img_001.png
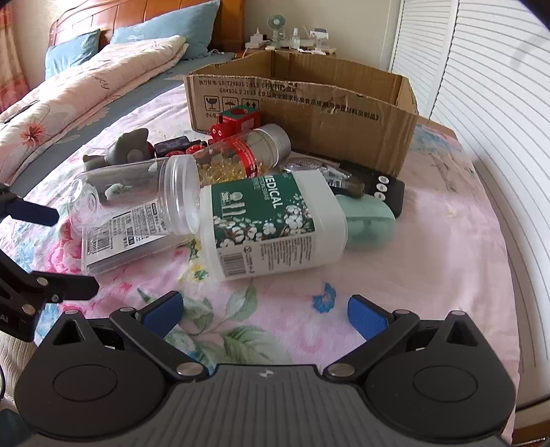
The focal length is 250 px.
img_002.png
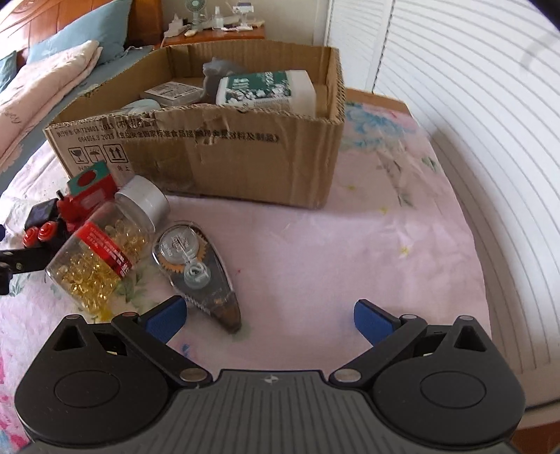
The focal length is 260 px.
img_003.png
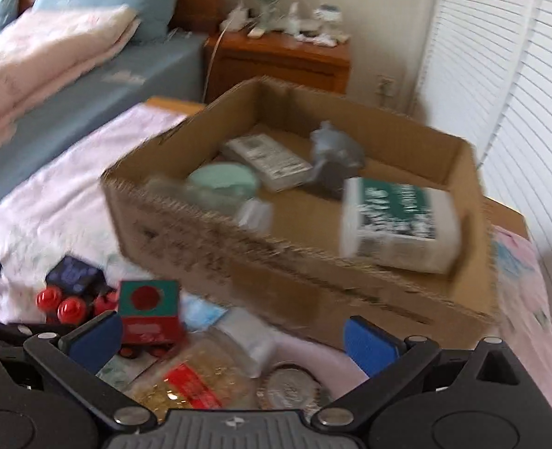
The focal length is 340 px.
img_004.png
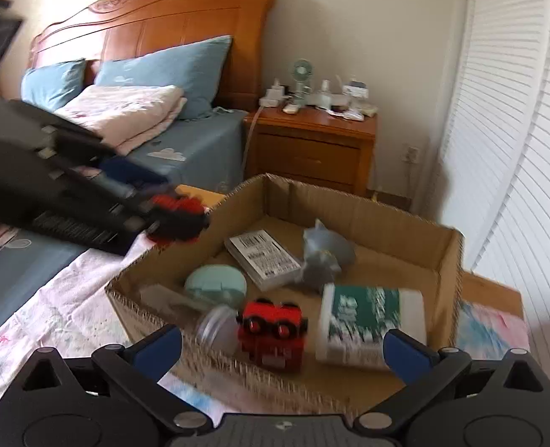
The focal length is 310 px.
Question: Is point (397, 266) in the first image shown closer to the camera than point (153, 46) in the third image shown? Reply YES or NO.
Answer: YES

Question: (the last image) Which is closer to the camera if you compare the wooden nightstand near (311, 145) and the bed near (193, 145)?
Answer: the bed

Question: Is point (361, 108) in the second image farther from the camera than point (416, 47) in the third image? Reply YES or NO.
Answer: NO

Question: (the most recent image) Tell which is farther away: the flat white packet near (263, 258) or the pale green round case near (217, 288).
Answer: the flat white packet

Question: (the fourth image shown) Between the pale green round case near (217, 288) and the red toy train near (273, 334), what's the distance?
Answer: approx. 8.2 centimeters

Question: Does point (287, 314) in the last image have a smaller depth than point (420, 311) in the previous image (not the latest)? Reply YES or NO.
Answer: NO

